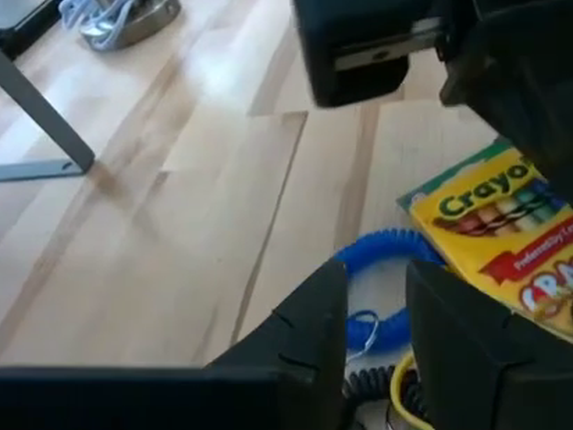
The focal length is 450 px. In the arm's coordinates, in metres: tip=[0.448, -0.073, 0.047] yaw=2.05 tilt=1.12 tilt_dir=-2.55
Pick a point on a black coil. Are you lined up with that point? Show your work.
Black coil: at (366, 383)
Going straight down, the gripper lands at: (406, 360)
Error right in the picture: about -0.014 m
Error up in the picture: about -0.006 m
Picture right, in the arm's axes = (cos(yaw), sin(yaw)) = (cos(2.05), sin(2.05)) = (-0.461, 0.887)
Picture up, in the arm's axes = (-sin(yaw), cos(yaw)) = (-0.887, -0.461)
Move = error right * picture right + error up * picture up = -0.014 * (-0.461, 0.887) + (-0.006) * (-0.887, -0.461) = (0.012, -0.010) m
Target = tip + move = (0.448, -0.073) + (0.012, -0.010) = (0.460, -0.083) m
Distance to move = sqrt(0.012^2 + (-0.010)^2) = 0.016 m
Lined up (within 0.02 m)? 0.016 < 0.02, so yes
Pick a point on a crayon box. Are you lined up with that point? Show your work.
Crayon box: at (515, 242)
Going straight down, the gripper lands at: (406, 360)
Error right in the picture: about 0.042 m
Error up in the picture: about 0.031 m
Picture right, in the arm's axes = (cos(yaw), sin(yaw)) = (cos(2.05), sin(2.05)) = (-0.461, 0.887)
Picture up, in the arm's axes = (-sin(yaw), cos(yaw)) = (-0.887, -0.461)
Move = error right * picture right + error up * picture up = 0.042 * (-0.461, 0.887) + 0.031 * (-0.887, -0.461) = (-0.047, 0.023) m
Target = tip + move = (0.448, -0.073) + (-0.047, 0.023) = (0.401, -0.050) m
Distance to move = sqrt((-0.047)^2 + 0.023^2) = 0.052 m
Lined up (within 0.02 m)? 0.052 >= 0.02, so no
